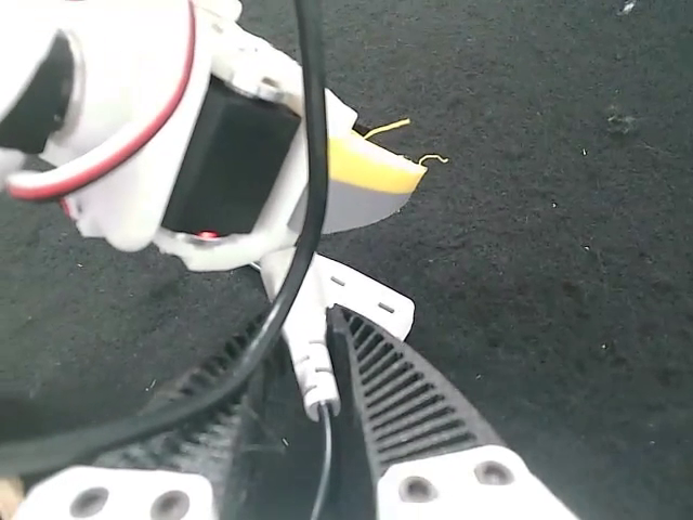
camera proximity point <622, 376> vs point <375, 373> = point <375, 373>
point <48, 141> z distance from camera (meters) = 0.092
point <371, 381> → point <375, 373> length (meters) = 0.003
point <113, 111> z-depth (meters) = 0.089
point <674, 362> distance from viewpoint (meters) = 0.195
